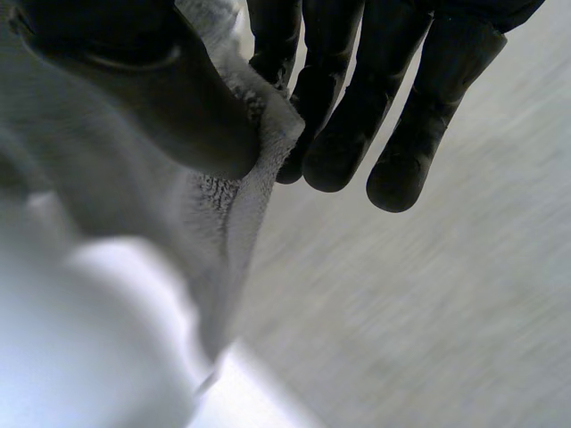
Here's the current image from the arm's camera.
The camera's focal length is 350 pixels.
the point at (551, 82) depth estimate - 55 cm
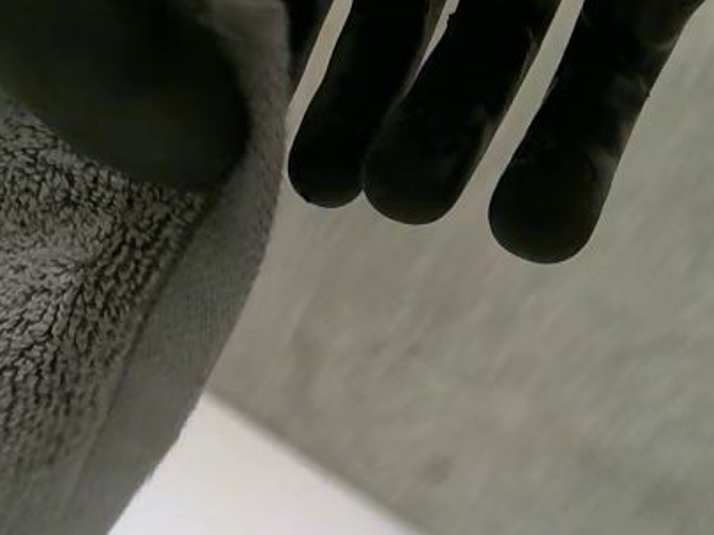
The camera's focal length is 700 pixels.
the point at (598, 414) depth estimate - 66 cm
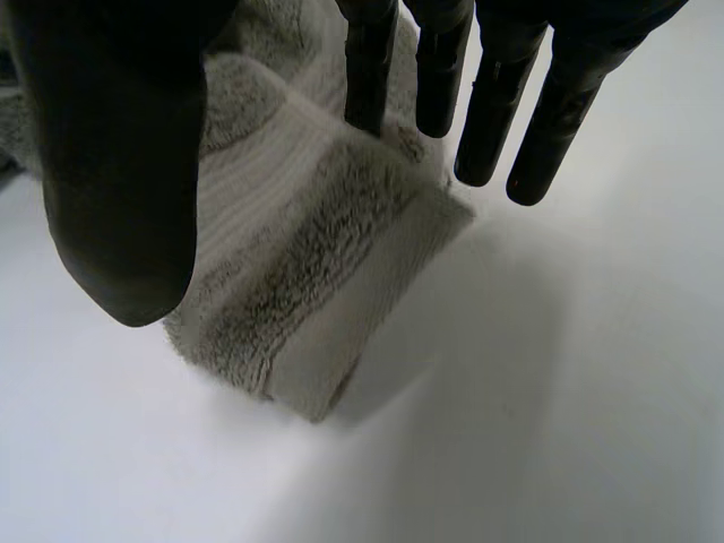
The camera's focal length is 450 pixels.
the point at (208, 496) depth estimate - 17 cm
